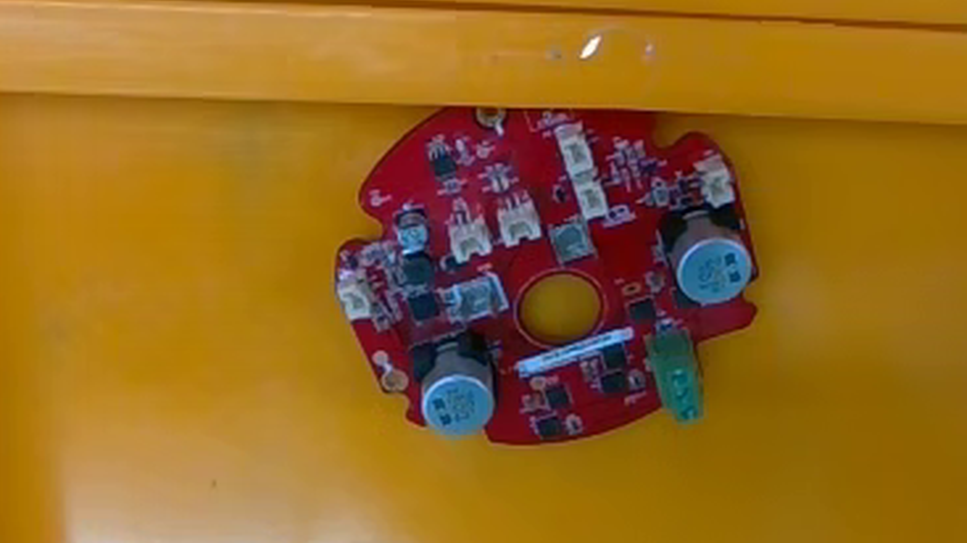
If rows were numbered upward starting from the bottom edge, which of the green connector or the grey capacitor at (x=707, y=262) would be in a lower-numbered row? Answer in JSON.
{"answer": "the green connector"}
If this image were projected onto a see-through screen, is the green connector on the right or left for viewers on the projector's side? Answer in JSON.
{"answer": "right"}
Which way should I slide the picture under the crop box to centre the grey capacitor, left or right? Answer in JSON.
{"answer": "left"}
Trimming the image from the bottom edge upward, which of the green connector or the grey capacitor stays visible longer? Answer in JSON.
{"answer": "the grey capacitor"}
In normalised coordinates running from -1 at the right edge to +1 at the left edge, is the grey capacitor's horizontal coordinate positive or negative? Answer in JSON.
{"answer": "negative"}
